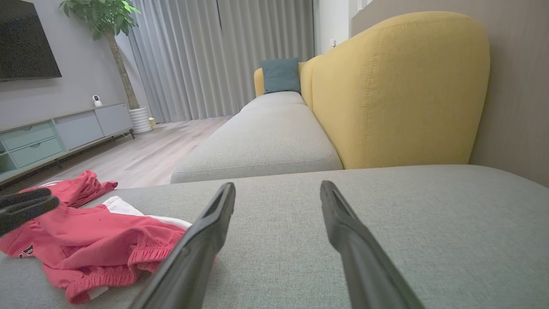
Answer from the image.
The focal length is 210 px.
Operator: The garment at <94, 240> — depth, in centimetres? Roughly is fine. Number only.
Robot: 24
Operator: For this image, determine the depth of the yellow backrest at <399, 89>. Measure in centimetres. Roughly is fine. Number only.
Robot: 47
Operator: Which sits in front relative to the camera, the spot at <236, 64> or the spot at <438, 122>?
Robot: spot at <438, 122>
Operator: Report the depth value at the spot at <291, 37>. Measure in centimetres. Roughly is fine. Number only.
Robot: 328
Operator: The spot at <118, 160> is how far from the camera, in centimetres? Roughly is fine. Number only.
Robot: 205
Operator: Distance from the yellow backrest at <399, 89> to the garment at <94, 240>, in centimetres? Roughly is fine. Number only.
Robot: 61
Operator: Which lies at the greater depth: the spot at <186, 25> or the spot at <408, 23>?
Robot: spot at <186, 25>
